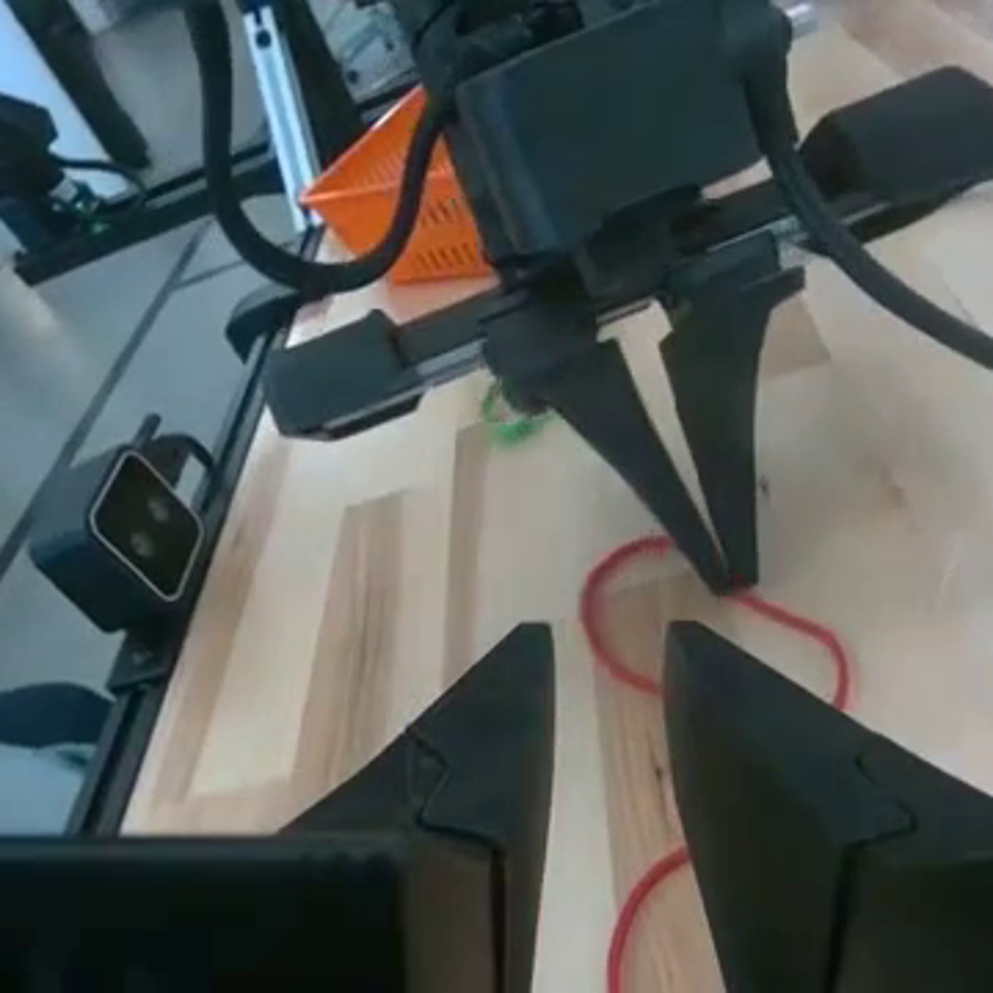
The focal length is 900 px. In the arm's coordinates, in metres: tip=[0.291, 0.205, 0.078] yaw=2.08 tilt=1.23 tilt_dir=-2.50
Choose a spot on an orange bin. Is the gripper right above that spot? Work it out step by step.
Orange bin: at (351, 194)
Spot straight below the gripper: (749, 966)
Error right in the picture ≈ -0.110 m
Error up in the picture ≈ 0.325 m
Picture right, in the arm's axes = (cos(yaw), sin(yaw)) = (cos(2.08), sin(2.08)) = (-0.487, 0.873)
Picture up, in the arm's axes = (-sin(yaw), cos(yaw)) = (-0.873, -0.487)
Move = error right × picture right + error up × picture up = -0.110 × (-0.487, 0.873) + 0.325 × (-0.873, -0.487) = (-0.230, -0.254) m
Target = tip + move = (0.291, 0.205) + (-0.230, -0.254) = (0.061, -0.049) m
Length of the move = √((-0.230)² + (-0.254)²) = 0.343 m
Lined up (within 0.02 m)? 0.343 ≥ 0.02, so no
